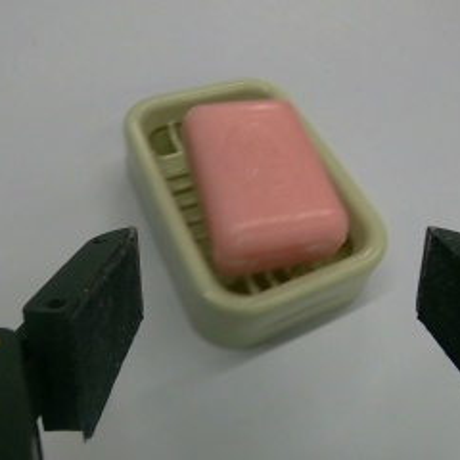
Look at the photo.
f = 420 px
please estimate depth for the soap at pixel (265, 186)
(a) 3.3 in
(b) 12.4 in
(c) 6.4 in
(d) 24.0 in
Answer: c
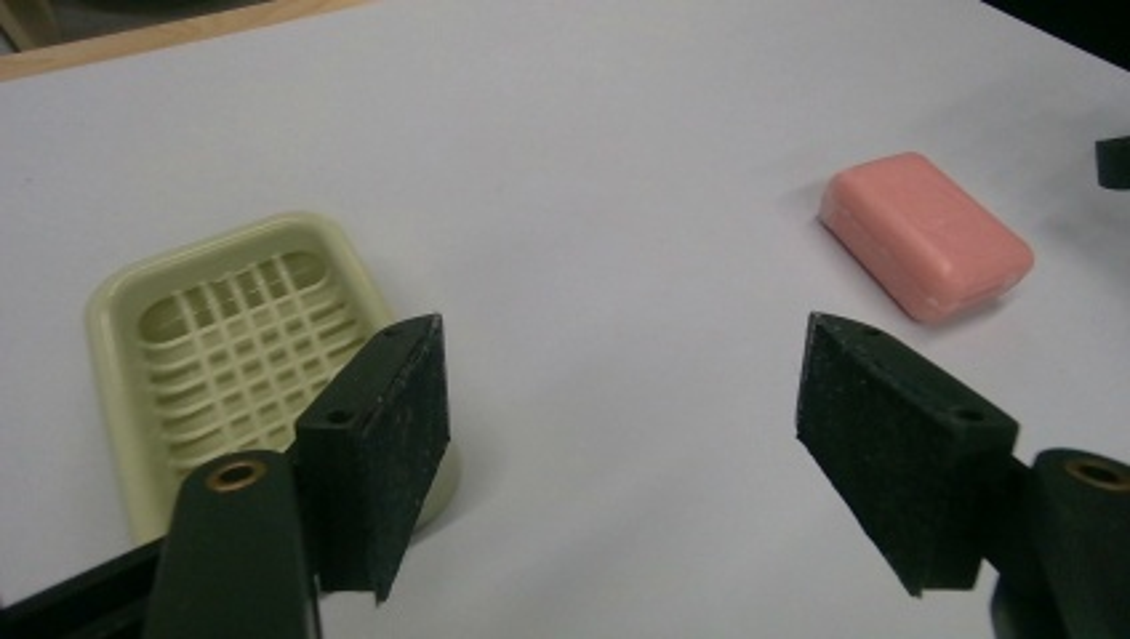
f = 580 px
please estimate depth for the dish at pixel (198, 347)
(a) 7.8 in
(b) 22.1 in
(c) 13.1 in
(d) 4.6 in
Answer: a
